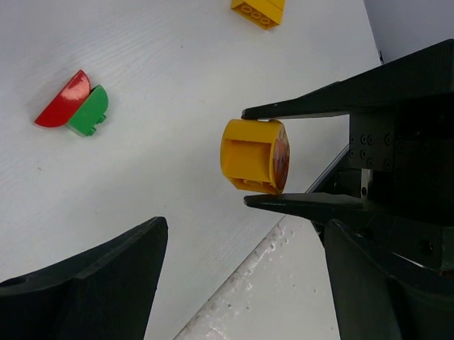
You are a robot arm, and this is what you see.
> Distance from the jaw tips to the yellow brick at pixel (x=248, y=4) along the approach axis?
around 344 mm
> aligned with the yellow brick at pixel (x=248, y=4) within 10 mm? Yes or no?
no
